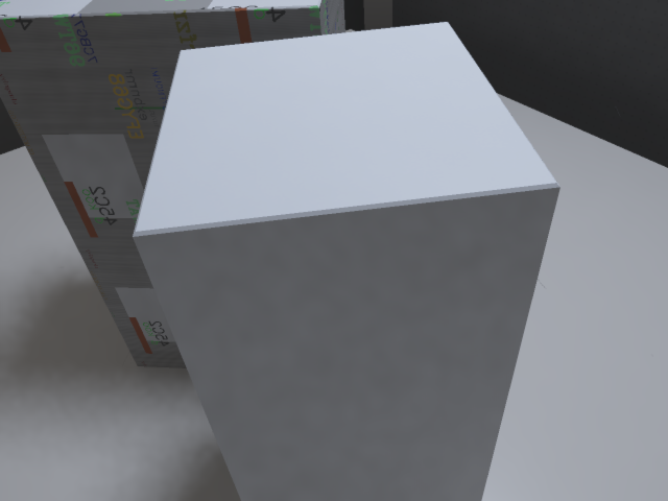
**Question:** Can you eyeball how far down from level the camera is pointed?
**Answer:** 42°

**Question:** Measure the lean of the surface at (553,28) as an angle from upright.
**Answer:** 0°

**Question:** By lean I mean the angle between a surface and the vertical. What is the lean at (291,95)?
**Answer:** 90°

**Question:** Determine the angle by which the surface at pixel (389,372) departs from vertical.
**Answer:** 0°

